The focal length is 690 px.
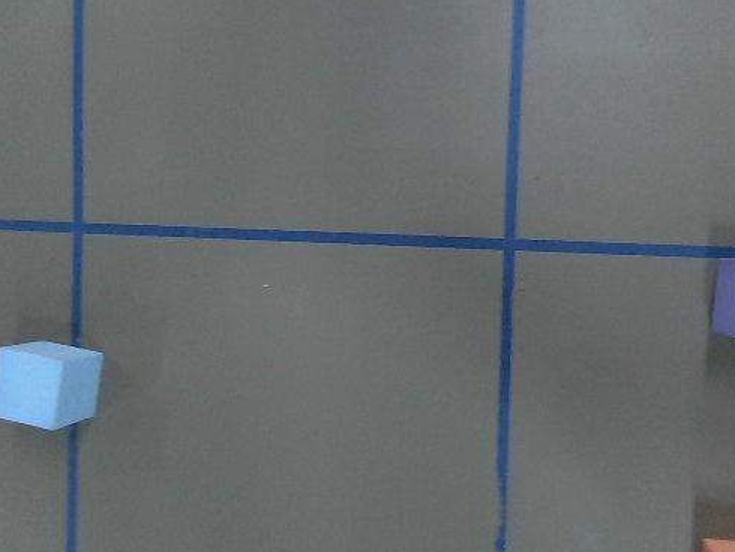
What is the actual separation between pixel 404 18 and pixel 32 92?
30.5 cm

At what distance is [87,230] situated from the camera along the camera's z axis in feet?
1.853

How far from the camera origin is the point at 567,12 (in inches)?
19.37

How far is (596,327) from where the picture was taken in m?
0.490

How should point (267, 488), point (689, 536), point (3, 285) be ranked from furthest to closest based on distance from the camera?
point (3, 285) > point (267, 488) > point (689, 536)

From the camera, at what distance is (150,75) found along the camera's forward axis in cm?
55.2

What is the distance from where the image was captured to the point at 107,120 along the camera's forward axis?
1.835ft

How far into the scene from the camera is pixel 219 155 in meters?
0.542

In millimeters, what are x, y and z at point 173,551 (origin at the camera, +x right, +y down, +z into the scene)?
(-153, 218, 554)

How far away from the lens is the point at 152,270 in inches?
21.79

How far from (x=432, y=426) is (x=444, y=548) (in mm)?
91

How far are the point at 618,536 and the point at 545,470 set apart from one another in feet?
0.229

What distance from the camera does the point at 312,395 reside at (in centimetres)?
53.0

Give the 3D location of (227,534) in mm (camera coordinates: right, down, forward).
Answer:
(-109, 202, 545)

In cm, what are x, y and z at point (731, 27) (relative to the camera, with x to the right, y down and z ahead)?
(25.5, -17.4, 47.2)

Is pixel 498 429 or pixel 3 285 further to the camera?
pixel 3 285

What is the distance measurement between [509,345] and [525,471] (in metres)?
0.093

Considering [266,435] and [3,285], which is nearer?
[266,435]

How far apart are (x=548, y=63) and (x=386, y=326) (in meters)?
0.225

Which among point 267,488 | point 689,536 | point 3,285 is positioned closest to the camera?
point 689,536

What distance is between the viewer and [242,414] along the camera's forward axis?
54.1 cm

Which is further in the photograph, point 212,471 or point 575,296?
point 212,471

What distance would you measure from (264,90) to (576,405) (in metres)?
0.332
